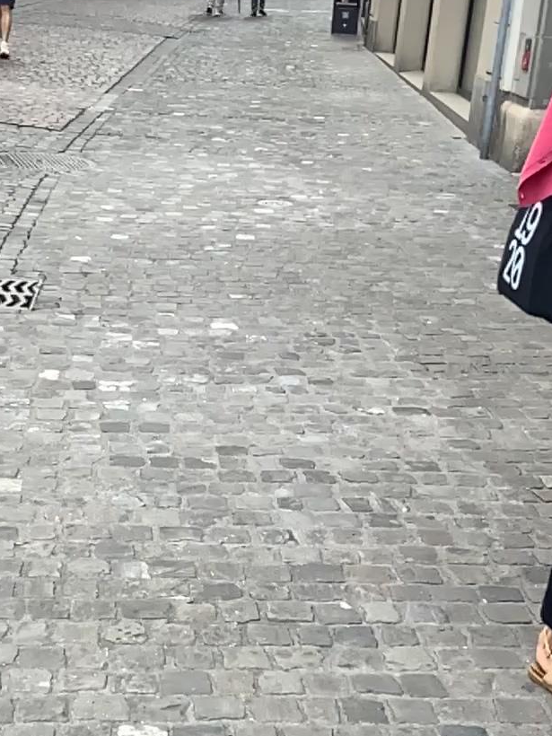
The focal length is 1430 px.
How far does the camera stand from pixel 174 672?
2730 millimetres

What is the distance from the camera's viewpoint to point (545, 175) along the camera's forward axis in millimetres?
2493

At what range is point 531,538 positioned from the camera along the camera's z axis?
11.6ft

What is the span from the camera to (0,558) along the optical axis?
10.5ft

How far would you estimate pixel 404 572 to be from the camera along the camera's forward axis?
3281mm

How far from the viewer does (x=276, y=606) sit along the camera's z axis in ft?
10.0

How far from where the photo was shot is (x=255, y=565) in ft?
10.7

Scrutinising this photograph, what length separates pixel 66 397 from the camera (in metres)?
4.35

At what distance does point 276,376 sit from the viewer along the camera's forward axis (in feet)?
15.3
